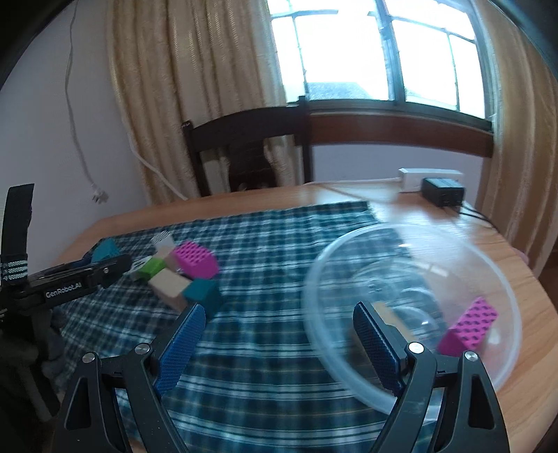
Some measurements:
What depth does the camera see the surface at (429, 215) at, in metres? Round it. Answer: 0.32 metres
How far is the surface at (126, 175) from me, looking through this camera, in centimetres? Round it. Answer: 78 centimetres
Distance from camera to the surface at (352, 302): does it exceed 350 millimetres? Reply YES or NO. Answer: NO
